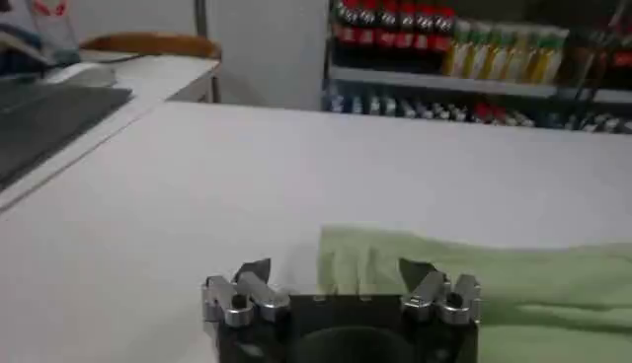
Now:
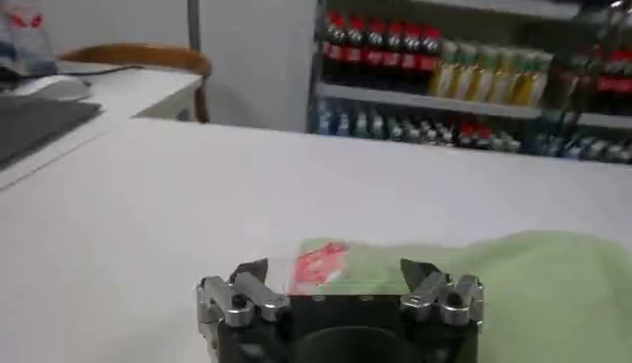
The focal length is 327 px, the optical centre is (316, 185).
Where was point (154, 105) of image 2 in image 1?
[181, 89]
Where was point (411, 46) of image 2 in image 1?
[424, 26]
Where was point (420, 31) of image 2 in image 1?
[432, 10]
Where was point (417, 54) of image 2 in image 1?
[430, 34]
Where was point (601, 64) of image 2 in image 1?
[619, 39]
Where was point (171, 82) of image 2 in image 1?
[190, 67]
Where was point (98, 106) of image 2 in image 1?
[129, 91]
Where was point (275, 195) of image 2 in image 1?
[317, 170]
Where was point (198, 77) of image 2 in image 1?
[215, 62]
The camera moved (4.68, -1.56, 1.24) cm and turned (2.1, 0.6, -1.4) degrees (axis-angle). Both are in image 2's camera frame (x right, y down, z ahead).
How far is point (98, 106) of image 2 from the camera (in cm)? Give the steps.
Match in image 1: (129, 91)
Lens distortion: small
Without the rotation = (129, 91) rotated by (-2.1, -0.6, 1.4) degrees = (129, 99)
Disparity in x = 129 - 98 = 31 px
Pixels from centre = 129 - 316 = -187 px
Depth = (focal length * move right - pixels from centre * move ahead) / disparity = (327 * 4.68 - (-187) * 1.24) / 31 = (1530.36 - (-231.88)) / 31 = 1762.24 / 31 = 56.8 cm
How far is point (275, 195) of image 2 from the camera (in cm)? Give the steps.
Match in image 1: (317, 170)
Lens distortion: small
Without the rotation = (317, 170) rotated by (-2.1, -0.6, 1.4) degrees = (314, 182)
Disparity in x = 314 - 275 = 39 px
Pixels from centre = 314 - 316 = -2 px
Depth = (focal length * move right - pixels from centre * move ahead) / disparity = (327 * 4.68 - (-2) * 1.24) / 39 = (1530.36 - (-2.48)) / 39 = 1532.84 / 39 = 39.3 cm
